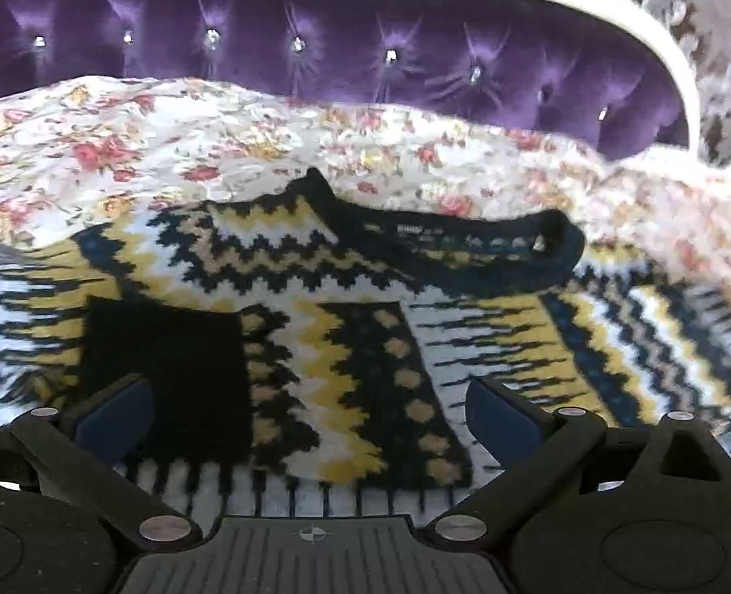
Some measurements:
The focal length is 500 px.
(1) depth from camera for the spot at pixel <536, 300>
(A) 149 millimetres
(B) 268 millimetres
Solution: B
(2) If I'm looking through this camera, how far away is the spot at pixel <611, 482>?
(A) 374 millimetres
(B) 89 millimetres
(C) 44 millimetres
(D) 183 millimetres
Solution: B
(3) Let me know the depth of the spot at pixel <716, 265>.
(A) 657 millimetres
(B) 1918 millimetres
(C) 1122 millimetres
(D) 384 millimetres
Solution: D
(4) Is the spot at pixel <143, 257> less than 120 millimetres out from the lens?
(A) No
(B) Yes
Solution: A
